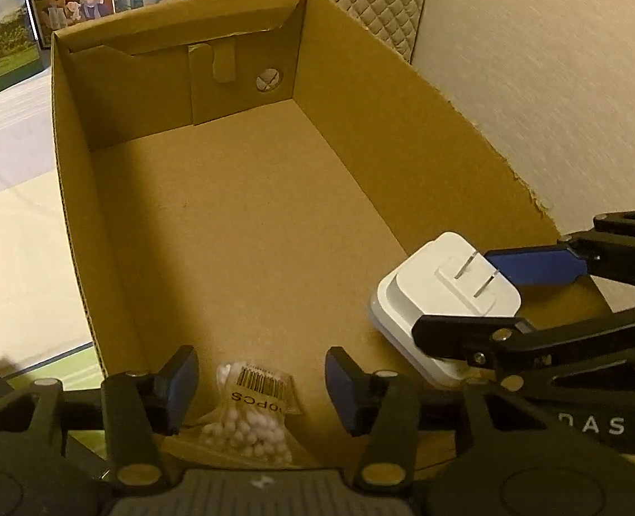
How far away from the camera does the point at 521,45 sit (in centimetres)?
58.1

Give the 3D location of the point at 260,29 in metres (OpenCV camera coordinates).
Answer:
(-0.044, -0.194, 0.313)

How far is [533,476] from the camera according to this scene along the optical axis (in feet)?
0.186

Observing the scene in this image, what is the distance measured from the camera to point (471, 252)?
20.5 cm

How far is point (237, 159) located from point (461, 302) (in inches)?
9.50

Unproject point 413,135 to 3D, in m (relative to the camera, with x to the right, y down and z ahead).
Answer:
(0.068, -0.084, 0.275)

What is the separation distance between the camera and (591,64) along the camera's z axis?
0.490 meters

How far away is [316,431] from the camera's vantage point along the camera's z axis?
0.249m

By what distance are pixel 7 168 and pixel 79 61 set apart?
0.465ft

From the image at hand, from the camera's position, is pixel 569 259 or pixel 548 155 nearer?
pixel 569 259

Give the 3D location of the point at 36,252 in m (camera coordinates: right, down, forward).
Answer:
(-0.217, -0.004, 0.271)

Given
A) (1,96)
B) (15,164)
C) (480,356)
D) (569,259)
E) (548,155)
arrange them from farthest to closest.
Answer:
(548,155) > (1,96) > (15,164) > (569,259) > (480,356)

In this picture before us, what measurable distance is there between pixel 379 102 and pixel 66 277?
26.7 centimetres

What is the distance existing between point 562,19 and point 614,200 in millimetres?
298

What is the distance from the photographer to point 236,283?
29.2 cm

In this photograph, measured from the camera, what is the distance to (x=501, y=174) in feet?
0.724

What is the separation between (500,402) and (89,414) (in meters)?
0.098

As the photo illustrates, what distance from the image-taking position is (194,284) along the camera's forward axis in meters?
0.285

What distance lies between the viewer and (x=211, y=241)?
305 millimetres

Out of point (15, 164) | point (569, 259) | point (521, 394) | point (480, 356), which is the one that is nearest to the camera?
point (521, 394)

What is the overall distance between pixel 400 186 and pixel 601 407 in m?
0.246

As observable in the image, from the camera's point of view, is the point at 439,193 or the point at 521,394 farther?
the point at 439,193
